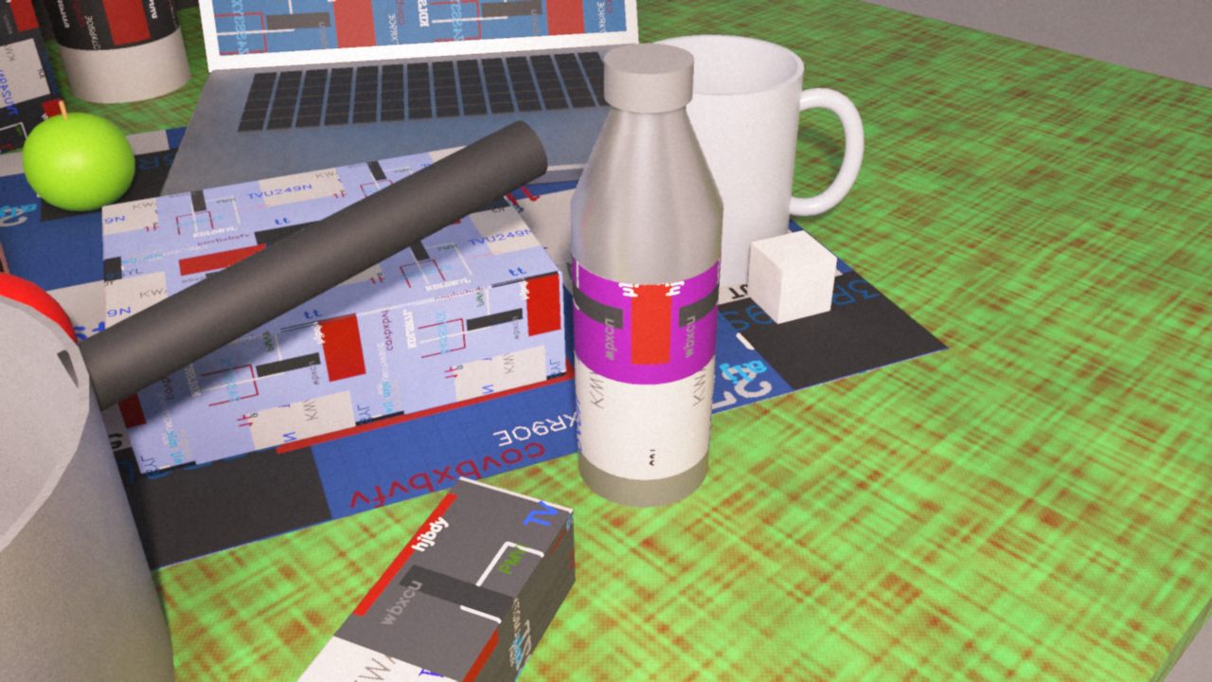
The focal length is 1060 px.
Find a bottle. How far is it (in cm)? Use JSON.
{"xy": [646, 286], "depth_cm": 37.0}
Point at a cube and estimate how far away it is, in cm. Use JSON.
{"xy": [791, 277], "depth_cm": 52.6}
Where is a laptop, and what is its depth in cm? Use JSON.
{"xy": [394, 82], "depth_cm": 78.7}
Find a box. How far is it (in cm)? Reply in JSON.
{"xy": [343, 340], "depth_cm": 44.6}
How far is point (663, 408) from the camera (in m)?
0.401
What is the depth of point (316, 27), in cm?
82.1
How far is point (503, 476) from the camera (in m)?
0.445
